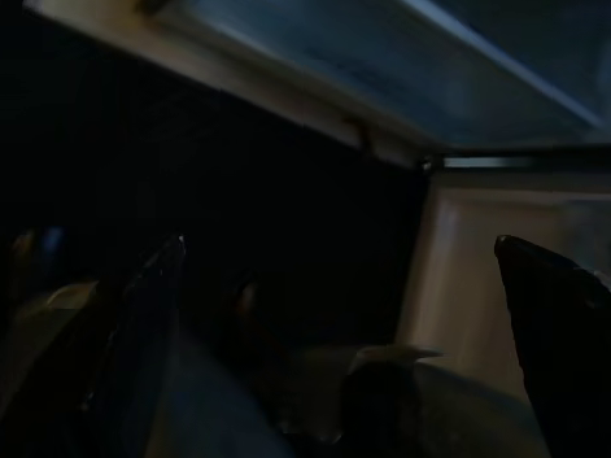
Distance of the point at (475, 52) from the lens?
around 20.2 inches
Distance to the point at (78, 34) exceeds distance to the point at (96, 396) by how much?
around 20.5 inches
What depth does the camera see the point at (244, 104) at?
around 28.1 inches
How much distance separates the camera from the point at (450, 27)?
around 19.1 inches
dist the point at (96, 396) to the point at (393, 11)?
around 19.2 inches
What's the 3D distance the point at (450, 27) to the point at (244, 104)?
around 12.5 inches
